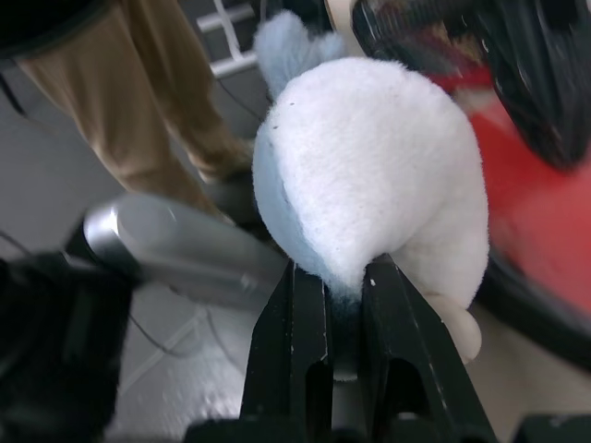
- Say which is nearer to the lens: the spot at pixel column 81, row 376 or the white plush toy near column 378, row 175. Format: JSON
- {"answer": "white plush toy near column 378, row 175"}
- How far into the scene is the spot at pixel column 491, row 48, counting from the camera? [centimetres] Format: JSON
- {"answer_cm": 13.7}
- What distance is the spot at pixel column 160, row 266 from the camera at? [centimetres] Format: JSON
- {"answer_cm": 37.2}
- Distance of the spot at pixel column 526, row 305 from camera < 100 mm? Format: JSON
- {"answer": false}
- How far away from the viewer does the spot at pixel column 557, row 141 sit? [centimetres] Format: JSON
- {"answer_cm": 13.7}
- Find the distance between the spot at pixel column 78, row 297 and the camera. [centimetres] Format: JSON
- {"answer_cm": 29.2}
